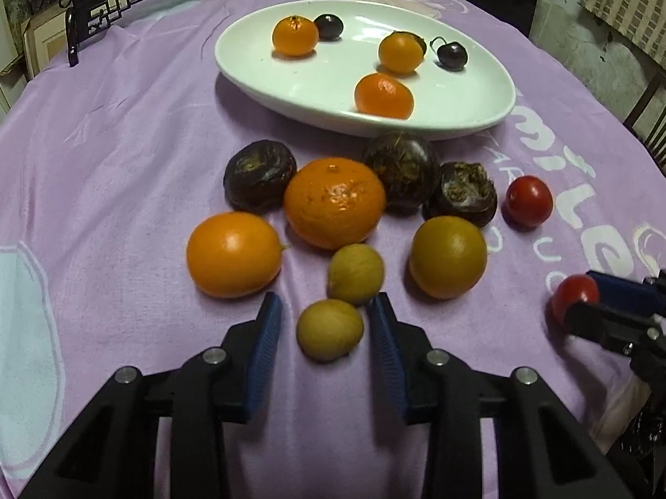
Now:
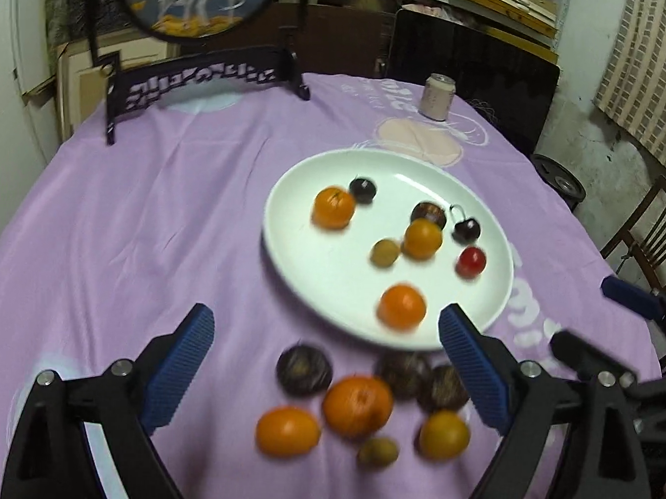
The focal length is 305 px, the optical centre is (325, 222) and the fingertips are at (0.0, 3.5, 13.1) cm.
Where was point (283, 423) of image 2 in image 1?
[224, 235]
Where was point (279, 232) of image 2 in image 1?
[233, 60]
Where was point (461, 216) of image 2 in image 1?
[443, 42]
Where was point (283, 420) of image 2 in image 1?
[225, 231]
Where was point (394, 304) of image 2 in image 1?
[370, 88]
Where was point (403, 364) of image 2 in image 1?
[391, 144]
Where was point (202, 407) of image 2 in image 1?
[133, 236]
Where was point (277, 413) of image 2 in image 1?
[216, 221]
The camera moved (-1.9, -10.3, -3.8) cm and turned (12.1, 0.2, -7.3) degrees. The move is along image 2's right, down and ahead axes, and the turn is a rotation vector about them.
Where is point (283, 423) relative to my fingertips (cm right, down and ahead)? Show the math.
Same point in image 1: (224, 235)
Lens distortion: too large to triangulate
Estimated depth ≈ 15.3 cm
Right of the camera ≈ -2.5 cm
Down from the camera ≈ 12.1 cm
From the fingertips = (right, down, depth) − fingertips = (-2.5, 12.1, 15.3) − (0.0, 3.5, 13.1) = (-2.5, 8.6, 2.2) cm
Would the fingertips close on that exact spot? no
